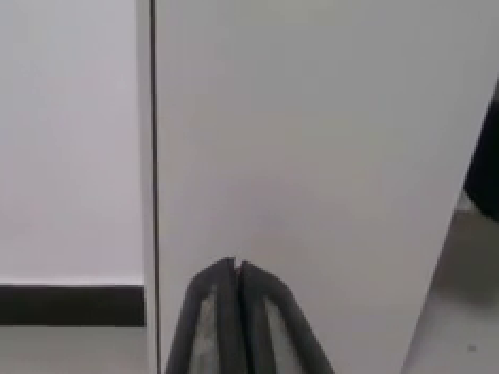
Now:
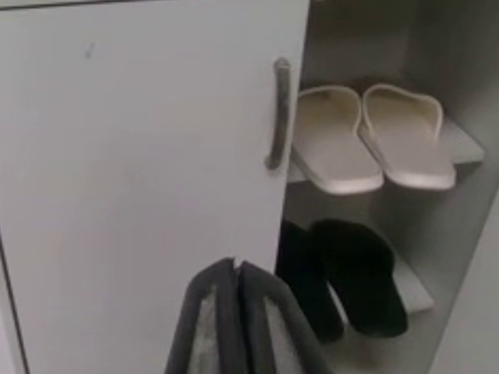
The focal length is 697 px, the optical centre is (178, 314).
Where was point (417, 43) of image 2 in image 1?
out of view
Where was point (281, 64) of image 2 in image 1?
out of view
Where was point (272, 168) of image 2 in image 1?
out of view
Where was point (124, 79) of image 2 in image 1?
out of view
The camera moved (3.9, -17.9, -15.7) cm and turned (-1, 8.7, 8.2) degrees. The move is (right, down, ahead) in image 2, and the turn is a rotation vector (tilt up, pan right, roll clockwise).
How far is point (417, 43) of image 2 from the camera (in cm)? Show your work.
Same point in image 1: out of view, so can't triangulate
Estimated depth ≈ 90.6 cm
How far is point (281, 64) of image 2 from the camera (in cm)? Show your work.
Same point in image 1: out of view, so can't triangulate
Estimated depth ≈ 57.4 cm
